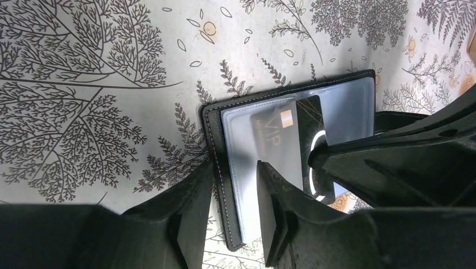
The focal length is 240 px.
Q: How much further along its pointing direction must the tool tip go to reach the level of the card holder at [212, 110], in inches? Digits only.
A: 0.9
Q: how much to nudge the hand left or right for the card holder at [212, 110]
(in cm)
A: left 1.4
